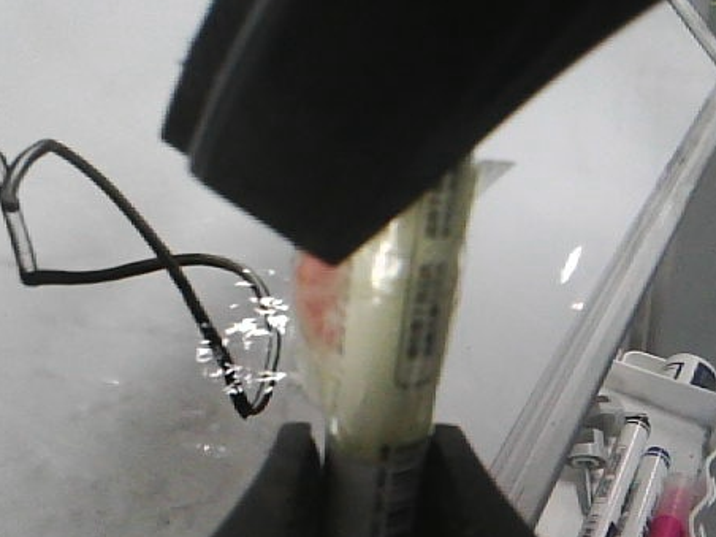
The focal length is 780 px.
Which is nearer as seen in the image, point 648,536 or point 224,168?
point 224,168

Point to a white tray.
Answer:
[705, 387]

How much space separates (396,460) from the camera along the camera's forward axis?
0.10 m

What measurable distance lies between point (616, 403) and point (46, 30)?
0.41 meters

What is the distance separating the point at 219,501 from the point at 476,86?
0.14m

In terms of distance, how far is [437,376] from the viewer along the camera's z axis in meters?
0.10

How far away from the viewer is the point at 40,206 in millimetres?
186

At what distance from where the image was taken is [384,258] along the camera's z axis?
0.308 feet

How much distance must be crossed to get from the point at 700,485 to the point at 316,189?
440 millimetres

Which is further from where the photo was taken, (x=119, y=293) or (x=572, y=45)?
(x=119, y=293)

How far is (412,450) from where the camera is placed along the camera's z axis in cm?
10.1

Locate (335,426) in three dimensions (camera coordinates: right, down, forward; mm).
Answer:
(-3, 21, 102)

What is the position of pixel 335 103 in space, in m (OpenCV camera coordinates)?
(-0.002, -0.015, 0.070)

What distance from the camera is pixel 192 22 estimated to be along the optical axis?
0.787ft

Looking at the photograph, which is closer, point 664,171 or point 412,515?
point 412,515

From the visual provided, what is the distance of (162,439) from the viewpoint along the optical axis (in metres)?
0.18

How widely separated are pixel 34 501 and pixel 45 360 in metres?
0.03

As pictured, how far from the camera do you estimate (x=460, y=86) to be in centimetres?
6.9
